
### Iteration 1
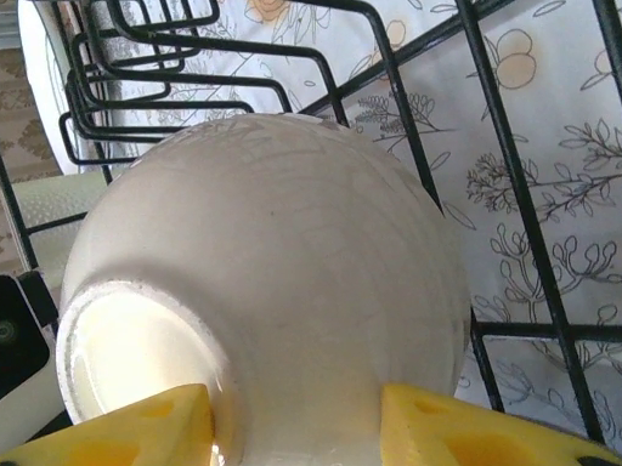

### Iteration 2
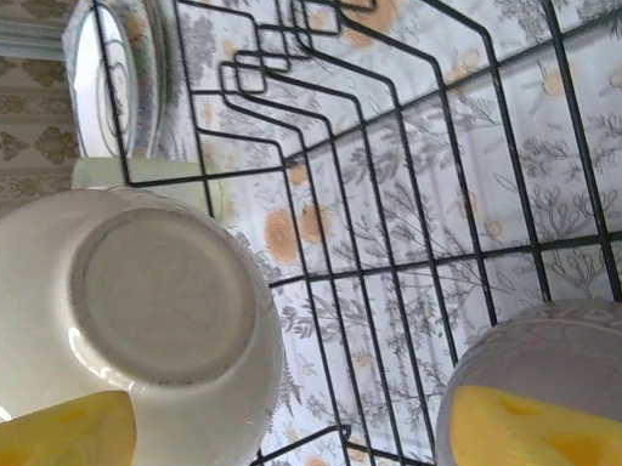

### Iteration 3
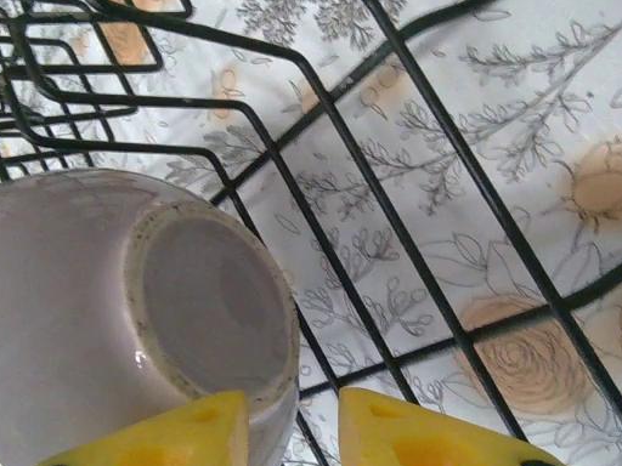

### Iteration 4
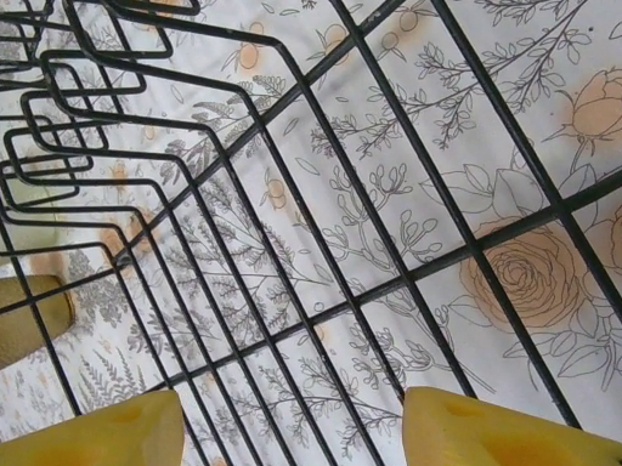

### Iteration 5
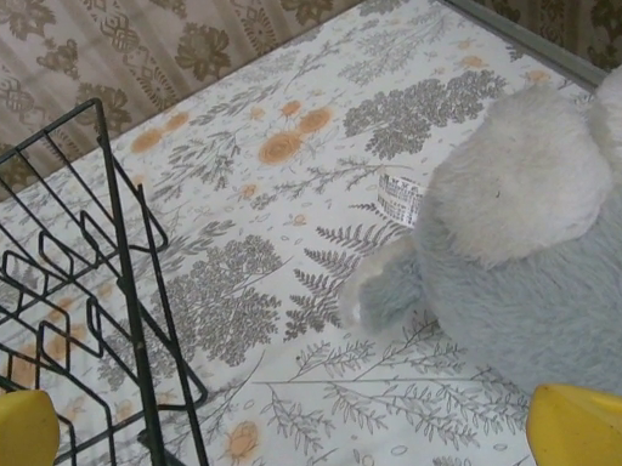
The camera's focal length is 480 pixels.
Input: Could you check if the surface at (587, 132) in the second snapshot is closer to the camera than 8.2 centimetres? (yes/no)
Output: No
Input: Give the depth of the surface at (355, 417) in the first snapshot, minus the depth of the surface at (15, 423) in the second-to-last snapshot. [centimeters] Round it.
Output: -49 centimetres
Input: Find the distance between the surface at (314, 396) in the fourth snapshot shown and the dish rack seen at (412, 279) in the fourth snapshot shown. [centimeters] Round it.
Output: 11 centimetres
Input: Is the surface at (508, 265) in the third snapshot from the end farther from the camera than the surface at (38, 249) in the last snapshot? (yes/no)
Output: No
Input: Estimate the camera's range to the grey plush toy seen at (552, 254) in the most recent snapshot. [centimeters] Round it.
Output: 17 centimetres
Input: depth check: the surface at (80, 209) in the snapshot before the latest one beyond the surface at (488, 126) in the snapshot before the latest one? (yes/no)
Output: Yes
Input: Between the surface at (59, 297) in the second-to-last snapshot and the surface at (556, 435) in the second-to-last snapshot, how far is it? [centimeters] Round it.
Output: 39 centimetres
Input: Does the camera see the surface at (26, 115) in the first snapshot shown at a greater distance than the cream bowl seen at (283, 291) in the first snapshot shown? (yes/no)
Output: Yes
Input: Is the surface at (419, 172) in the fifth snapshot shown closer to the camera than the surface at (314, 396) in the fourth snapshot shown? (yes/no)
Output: No
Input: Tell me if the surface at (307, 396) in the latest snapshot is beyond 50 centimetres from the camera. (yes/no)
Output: No
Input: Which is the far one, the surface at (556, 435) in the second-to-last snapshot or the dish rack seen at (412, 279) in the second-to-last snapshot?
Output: The dish rack seen at (412, 279) in the second-to-last snapshot
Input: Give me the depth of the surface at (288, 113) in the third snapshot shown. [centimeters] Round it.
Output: 17 centimetres
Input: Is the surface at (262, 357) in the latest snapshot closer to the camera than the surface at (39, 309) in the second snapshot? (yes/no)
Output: No
